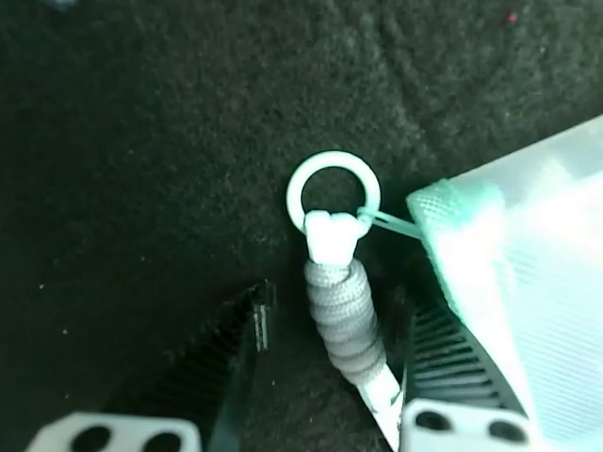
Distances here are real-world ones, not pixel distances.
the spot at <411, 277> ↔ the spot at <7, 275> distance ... 0.13 metres
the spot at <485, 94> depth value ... 0.11 metres
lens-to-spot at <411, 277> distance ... 0.13 metres
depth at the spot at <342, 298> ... 0.12 metres
